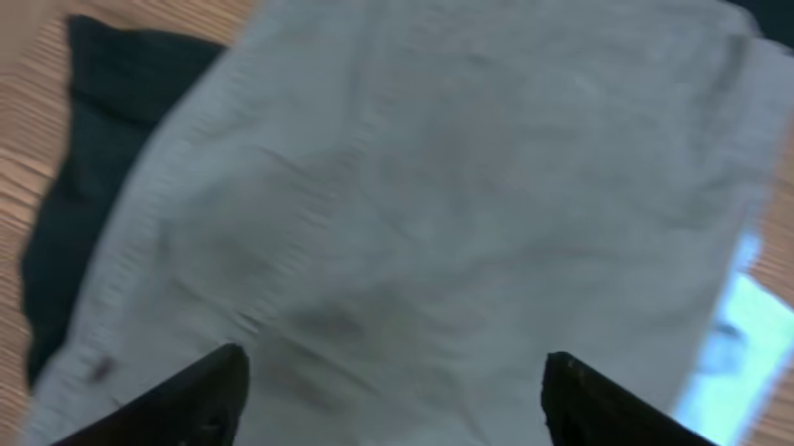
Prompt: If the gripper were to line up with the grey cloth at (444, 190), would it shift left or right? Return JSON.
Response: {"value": "right"}

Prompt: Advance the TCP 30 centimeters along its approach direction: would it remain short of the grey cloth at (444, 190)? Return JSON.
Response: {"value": false}

